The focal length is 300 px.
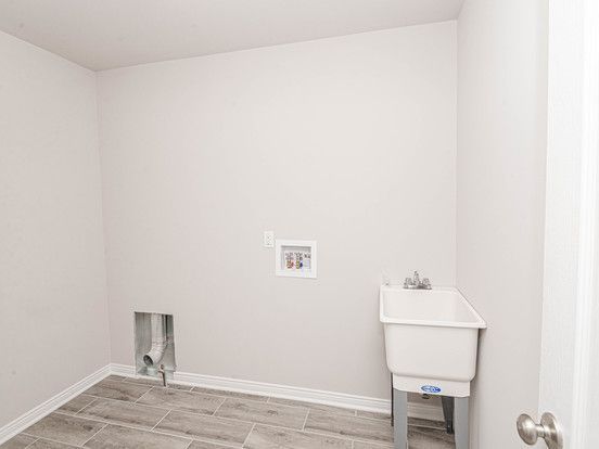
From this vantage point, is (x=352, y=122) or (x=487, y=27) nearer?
(x=487, y=27)

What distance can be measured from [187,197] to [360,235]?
134cm

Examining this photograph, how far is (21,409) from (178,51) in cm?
261

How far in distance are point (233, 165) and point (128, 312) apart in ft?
5.02

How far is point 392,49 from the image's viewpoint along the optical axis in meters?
1.92

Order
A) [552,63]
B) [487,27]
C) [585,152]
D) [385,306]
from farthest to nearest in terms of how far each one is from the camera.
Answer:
[385,306], [487,27], [552,63], [585,152]

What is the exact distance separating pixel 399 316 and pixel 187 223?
1666mm

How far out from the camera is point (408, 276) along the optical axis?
6.51 feet

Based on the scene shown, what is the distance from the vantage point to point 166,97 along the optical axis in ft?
7.68

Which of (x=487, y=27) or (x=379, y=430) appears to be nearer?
(x=487, y=27)

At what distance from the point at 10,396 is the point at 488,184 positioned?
2.95 metres

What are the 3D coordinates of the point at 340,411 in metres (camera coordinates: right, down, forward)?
(0.28, 1.27, 2.06)

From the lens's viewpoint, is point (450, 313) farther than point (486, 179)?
Yes

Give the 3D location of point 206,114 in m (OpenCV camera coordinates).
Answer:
(-0.69, -0.82, 2.26)

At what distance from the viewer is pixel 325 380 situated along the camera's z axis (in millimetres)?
2140

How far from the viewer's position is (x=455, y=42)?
6.02 ft

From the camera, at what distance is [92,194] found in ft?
8.04

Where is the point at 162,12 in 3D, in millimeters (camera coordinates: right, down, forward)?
(-786, -1214, 1737)

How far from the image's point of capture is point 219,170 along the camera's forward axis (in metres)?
2.26

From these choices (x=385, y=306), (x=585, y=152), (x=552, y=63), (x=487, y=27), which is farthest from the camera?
(x=385, y=306)

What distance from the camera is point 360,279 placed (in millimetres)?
2049

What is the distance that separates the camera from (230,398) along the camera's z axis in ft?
7.28

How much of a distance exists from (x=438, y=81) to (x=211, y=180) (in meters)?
1.67
